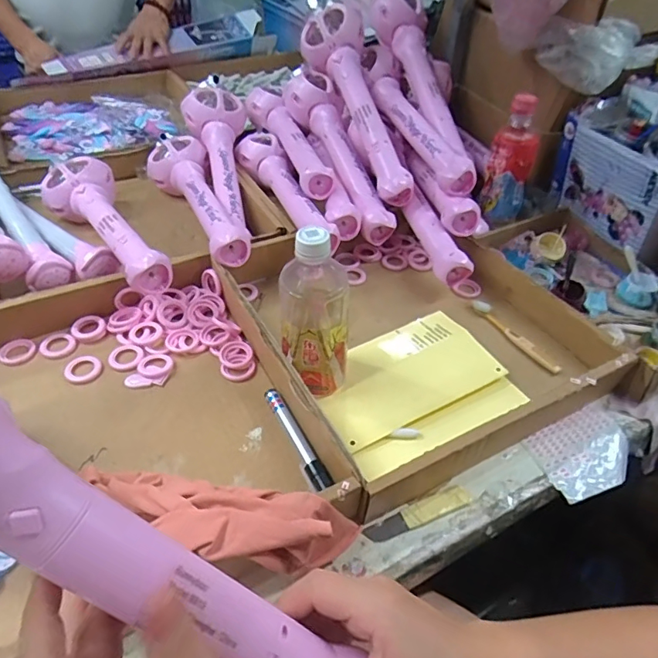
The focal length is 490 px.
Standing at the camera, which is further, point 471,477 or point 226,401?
point 226,401

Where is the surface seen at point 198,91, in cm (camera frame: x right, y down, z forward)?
(-21.4, -39.0, 80.6)

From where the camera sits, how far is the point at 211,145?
772 mm

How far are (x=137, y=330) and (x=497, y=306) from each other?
44.7 centimetres

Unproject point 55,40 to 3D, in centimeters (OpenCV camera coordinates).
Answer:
(-60.9, -64.2, 109.2)

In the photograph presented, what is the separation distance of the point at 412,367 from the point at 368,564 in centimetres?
21.8

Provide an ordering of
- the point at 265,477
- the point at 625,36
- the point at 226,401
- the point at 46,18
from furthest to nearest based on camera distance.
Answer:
the point at 46,18, the point at 625,36, the point at 226,401, the point at 265,477

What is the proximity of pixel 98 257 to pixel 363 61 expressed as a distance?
495mm

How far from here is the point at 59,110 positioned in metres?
0.981

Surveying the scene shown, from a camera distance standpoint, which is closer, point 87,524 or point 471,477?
point 87,524

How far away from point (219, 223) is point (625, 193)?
0.535 m

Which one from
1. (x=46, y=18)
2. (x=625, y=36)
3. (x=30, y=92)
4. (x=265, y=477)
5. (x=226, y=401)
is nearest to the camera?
(x=265, y=477)

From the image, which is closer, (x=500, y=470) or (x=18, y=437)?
(x=18, y=437)

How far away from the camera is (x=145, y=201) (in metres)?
0.796

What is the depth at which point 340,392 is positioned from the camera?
532mm

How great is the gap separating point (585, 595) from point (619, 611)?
0.831 metres

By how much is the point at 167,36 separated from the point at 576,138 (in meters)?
0.869

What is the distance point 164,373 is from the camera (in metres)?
0.539

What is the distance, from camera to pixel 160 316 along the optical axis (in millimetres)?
587

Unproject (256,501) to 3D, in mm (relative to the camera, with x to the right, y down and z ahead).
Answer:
(-56, 133, 379)

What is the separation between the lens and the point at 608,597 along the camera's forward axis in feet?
3.276

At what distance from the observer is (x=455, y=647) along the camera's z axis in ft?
0.889

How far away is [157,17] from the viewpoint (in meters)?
1.043
